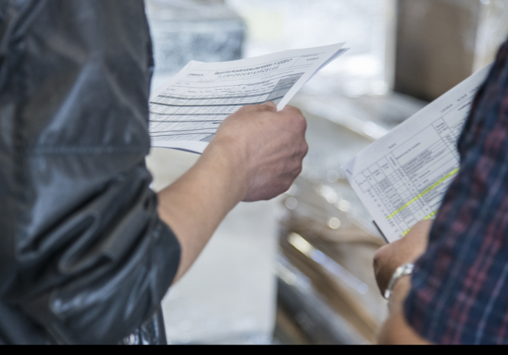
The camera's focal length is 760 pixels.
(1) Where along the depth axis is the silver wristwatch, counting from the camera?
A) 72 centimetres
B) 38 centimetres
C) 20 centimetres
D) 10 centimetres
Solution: A) 72 centimetres
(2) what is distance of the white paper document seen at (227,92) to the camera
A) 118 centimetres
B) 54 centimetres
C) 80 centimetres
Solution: C) 80 centimetres
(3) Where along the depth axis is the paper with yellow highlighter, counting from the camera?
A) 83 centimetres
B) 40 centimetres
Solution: A) 83 centimetres
